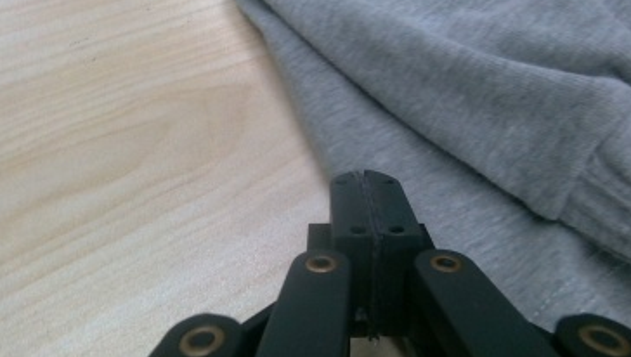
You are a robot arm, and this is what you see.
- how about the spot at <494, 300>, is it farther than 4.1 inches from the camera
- no
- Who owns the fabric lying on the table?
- I can't tell from the photo.
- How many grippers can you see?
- Just one gripper.
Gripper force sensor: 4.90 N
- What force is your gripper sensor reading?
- My gripper force sensor reads 4.90 N.
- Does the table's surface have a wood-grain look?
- Yes, the table has a light wood-grain look.
